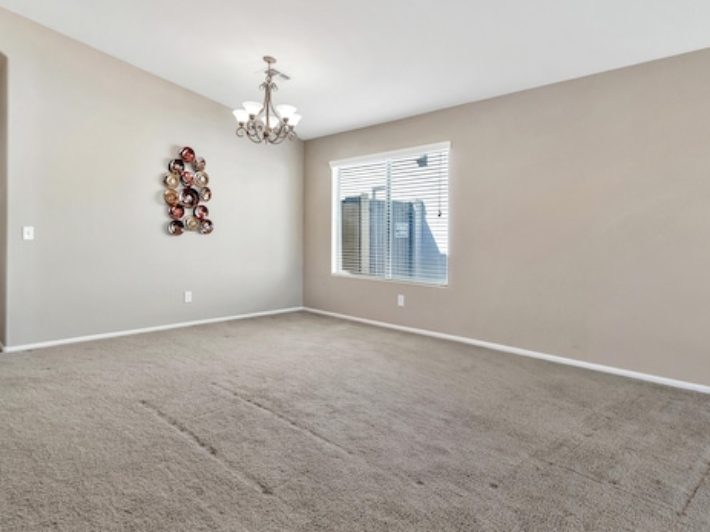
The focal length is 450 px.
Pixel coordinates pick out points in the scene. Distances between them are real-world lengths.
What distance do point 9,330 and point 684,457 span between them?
5.00 m

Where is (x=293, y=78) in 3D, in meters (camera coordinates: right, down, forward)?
(-0.62, -1.87, 4.34)

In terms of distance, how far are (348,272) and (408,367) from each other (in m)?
2.34

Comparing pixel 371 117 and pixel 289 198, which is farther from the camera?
pixel 289 198

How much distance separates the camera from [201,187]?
5121mm

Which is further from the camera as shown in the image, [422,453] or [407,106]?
[407,106]

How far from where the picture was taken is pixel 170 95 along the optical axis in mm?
4822

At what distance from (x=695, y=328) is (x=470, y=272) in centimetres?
181

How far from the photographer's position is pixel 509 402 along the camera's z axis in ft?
10.0

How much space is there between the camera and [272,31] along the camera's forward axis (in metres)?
3.54

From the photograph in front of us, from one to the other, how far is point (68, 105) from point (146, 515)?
156 inches

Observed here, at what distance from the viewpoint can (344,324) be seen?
215 inches

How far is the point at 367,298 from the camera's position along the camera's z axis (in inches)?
220

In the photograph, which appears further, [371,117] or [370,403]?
[371,117]

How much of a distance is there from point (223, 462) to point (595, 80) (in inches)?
154

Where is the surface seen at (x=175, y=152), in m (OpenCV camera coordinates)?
(-2.04, -1.29, 4.90)

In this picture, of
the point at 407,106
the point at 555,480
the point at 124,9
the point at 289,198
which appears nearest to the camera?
the point at 555,480

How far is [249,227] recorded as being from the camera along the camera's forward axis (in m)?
5.65

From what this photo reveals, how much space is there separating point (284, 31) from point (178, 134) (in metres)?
2.04

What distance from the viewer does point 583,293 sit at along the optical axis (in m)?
3.88

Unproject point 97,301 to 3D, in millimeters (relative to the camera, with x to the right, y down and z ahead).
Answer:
(-2624, 352, 4417)

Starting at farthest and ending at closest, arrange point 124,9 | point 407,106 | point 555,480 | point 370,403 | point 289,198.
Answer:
point 289,198 → point 407,106 → point 124,9 → point 370,403 → point 555,480

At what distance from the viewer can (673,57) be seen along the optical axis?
3350 millimetres
